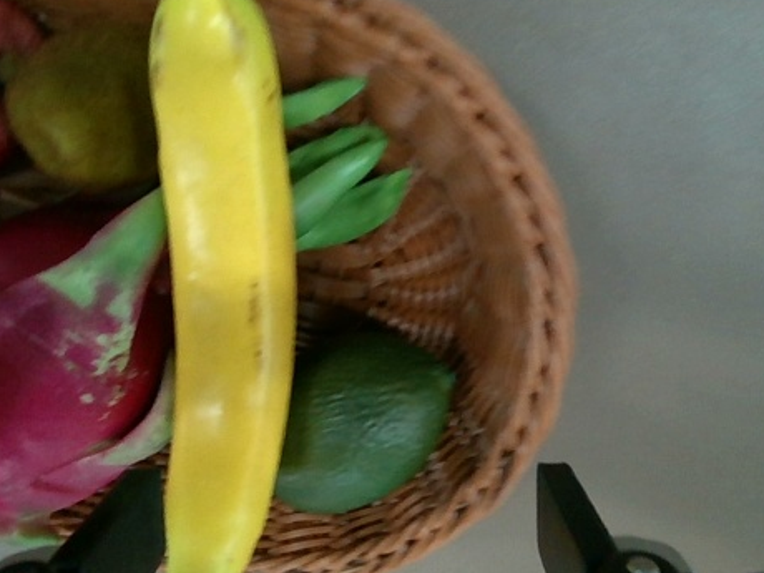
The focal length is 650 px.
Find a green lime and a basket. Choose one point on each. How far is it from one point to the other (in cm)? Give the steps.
Green lime: pixel (372, 394), depth ≈ 23.5 cm
Basket: pixel (467, 273), depth ≈ 27.4 cm
Offset across the image ≈ 5.8 cm
Depth offset = 27.4 − 23.5 = 3.9 cm
Straight-line distance = √(offset across the image² + depth offset²) = √(5.8² + 3.9²) = 7.0 cm
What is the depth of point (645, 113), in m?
0.266
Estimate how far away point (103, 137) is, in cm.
21.1
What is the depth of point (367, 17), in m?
0.195
